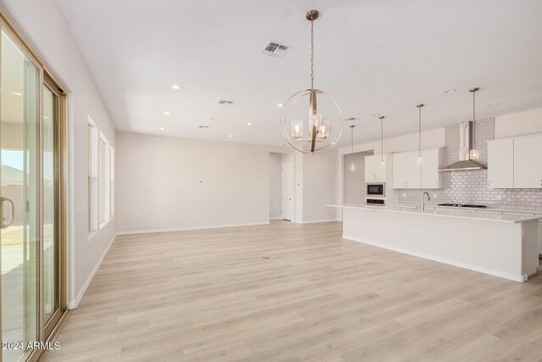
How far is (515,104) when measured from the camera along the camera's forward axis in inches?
193

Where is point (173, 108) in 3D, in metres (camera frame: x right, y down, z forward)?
(-1.97, -1.47, 5.25)

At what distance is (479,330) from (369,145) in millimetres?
7364

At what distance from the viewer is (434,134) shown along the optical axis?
7062 millimetres

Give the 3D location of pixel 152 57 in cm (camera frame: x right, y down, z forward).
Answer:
(-144, -151, 317)

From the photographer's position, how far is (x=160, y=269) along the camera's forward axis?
4.30 m

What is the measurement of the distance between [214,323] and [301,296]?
1.12 metres

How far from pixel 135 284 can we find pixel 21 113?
8.55 feet

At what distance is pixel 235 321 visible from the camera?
8.57 feet

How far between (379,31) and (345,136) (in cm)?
557

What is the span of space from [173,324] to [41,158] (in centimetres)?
190

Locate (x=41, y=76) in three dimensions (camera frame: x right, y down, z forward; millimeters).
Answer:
(-1890, -856, 2143)

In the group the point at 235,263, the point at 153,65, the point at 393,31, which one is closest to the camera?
the point at 393,31

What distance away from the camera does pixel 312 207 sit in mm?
10070

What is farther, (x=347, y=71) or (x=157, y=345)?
(x=347, y=71)

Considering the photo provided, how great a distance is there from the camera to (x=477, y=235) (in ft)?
14.0

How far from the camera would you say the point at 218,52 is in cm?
306

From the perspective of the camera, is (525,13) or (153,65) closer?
(525,13)

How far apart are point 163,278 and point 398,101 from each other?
16.4 feet

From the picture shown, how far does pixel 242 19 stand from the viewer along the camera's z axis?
2467 millimetres

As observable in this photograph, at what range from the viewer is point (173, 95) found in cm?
453

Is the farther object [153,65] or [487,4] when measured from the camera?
[153,65]

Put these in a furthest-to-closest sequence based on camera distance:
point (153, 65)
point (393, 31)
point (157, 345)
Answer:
point (153, 65) > point (393, 31) > point (157, 345)
